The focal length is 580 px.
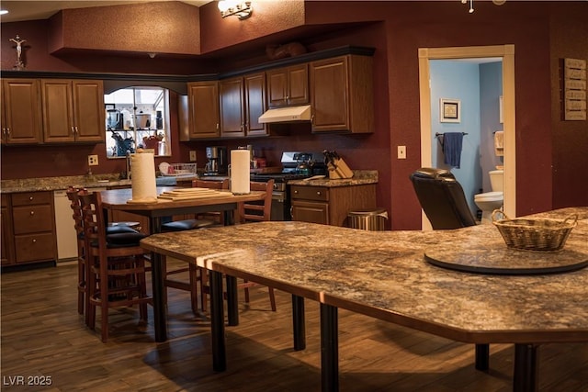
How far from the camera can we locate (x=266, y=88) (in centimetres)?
645

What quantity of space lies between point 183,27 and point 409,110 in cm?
318

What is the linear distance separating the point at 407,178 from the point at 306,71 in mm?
1483

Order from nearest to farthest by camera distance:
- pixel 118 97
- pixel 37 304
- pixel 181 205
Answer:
pixel 181 205 < pixel 37 304 < pixel 118 97

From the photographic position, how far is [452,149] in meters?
7.92

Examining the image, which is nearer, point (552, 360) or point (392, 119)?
point (552, 360)

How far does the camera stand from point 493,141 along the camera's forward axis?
27.6 ft

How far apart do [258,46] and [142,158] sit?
3.64 metres

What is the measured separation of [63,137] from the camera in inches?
256

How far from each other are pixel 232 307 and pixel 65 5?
13.7 ft

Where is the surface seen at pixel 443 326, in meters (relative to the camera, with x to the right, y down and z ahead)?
(0.36, 0.31, 1.40)

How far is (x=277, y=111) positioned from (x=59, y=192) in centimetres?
246

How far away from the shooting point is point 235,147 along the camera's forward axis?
303 inches

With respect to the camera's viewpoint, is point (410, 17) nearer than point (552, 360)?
No

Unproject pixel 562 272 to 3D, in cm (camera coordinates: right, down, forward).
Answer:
(85, 24, 185)

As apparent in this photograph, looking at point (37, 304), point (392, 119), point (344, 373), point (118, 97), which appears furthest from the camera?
point (118, 97)

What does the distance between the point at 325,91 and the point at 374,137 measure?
0.65 metres

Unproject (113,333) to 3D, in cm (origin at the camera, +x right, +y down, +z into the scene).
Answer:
(-117, 89, 377)

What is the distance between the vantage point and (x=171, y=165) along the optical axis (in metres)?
7.61

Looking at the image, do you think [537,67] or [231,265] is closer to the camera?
[231,265]

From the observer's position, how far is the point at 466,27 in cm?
525

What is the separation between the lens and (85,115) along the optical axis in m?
6.61

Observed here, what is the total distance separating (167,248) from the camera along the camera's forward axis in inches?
104
